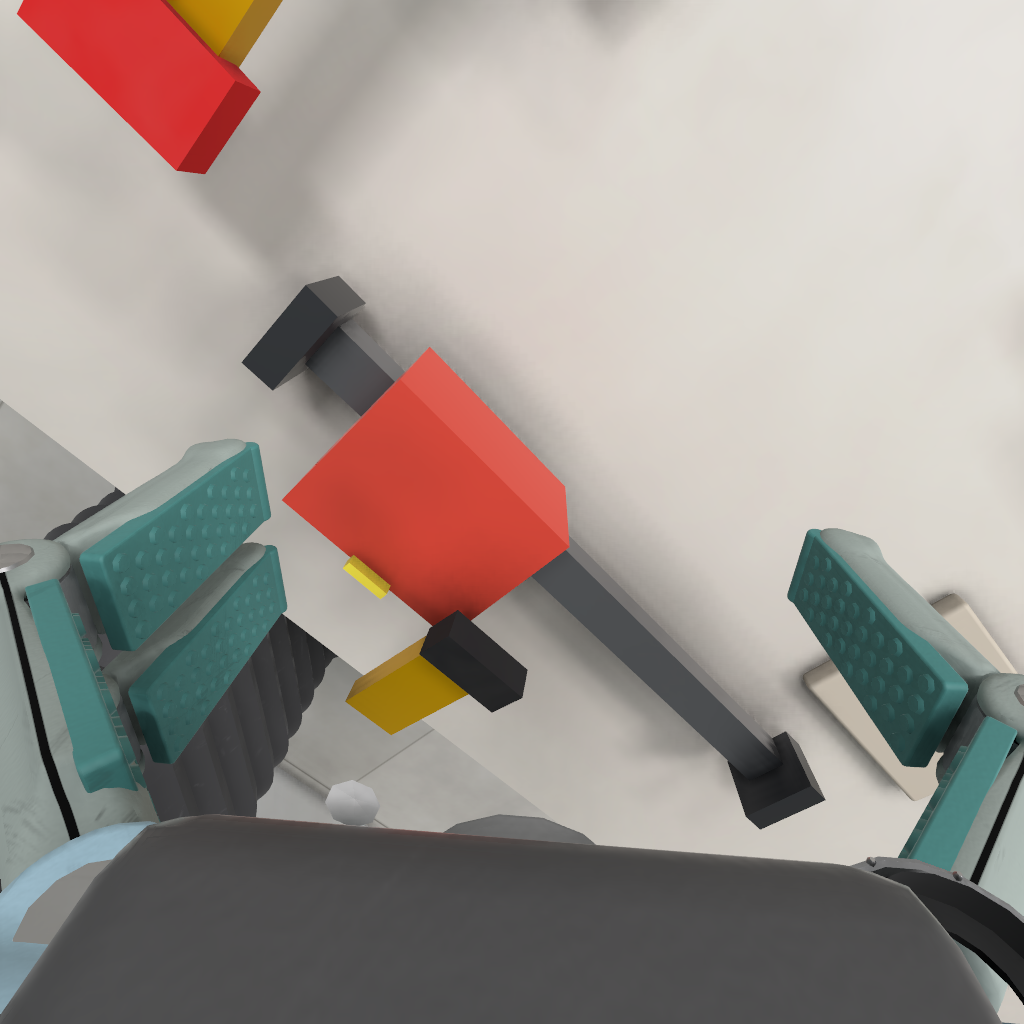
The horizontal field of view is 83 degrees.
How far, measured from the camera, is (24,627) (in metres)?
0.068

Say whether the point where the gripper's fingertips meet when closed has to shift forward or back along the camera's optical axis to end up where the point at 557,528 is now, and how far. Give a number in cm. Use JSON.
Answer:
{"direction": "forward", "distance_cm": 9.6}

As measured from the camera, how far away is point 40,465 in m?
1.214

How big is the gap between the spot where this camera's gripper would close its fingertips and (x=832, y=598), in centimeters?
6.3

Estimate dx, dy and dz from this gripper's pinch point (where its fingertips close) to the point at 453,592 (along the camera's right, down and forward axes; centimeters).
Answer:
(-2.9, 2.6, 10.6)

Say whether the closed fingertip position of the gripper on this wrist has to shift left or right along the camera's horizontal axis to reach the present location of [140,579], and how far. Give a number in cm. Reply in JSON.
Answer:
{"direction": "left", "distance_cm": 6.3}

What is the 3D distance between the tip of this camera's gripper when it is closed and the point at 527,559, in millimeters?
98

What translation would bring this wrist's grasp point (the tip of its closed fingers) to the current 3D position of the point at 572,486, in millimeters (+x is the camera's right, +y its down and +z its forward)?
(29, -22, 185)

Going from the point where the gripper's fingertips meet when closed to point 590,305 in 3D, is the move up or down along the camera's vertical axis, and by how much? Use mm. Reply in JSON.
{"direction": "up", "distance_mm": 107}

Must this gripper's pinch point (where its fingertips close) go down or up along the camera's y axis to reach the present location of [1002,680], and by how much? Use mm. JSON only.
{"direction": "down", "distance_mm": 17}

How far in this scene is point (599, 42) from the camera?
0.750 ft

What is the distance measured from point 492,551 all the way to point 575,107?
7.40 inches

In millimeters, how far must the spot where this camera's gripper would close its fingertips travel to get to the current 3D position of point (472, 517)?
92

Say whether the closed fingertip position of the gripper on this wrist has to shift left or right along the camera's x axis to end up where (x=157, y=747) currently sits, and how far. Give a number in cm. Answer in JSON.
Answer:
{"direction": "left", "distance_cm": 6.7}

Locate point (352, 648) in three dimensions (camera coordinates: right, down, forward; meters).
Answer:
(-0.106, 0.091, 0.380)

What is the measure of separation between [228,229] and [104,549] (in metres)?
0.240

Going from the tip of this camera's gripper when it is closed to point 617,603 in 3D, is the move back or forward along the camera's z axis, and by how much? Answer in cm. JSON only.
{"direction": "forward", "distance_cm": 17.4}

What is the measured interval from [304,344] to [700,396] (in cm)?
19.0

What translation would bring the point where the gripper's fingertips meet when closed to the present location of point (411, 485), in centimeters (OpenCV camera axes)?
(-4.3, -1.8, 8.5)

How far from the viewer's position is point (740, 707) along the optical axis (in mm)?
360
